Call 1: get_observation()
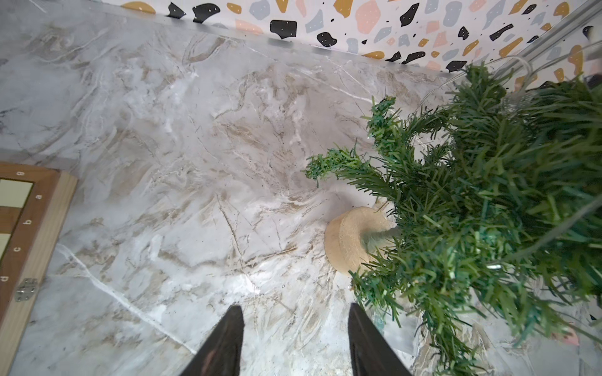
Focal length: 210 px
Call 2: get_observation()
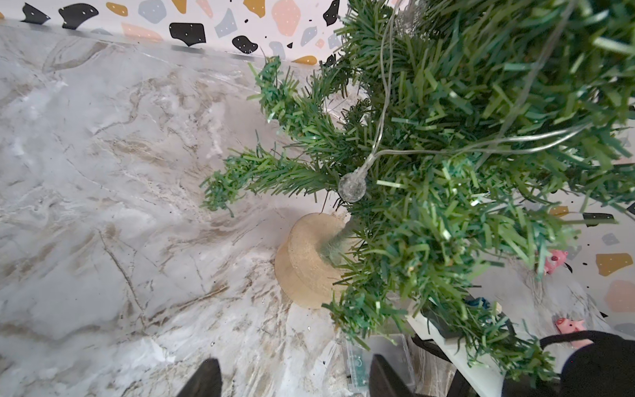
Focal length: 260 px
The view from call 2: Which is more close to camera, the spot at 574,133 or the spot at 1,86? The spot at 574,133
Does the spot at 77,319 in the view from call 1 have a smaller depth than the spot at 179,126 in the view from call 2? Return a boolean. True
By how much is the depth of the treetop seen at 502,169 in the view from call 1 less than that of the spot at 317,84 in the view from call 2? 82 mm
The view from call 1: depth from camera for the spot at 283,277 303 mm
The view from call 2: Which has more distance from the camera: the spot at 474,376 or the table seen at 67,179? The table seen at 67,179
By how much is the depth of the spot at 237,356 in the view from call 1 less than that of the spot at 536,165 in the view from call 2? 31 mm
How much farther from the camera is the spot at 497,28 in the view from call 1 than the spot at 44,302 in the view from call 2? 300 mm
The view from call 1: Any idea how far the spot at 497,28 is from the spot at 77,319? 911 mm
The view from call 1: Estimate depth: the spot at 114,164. 279 mm
